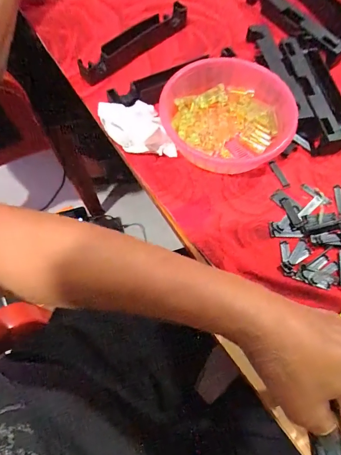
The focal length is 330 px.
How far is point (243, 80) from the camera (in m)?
0.41
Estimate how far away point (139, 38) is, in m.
0.48
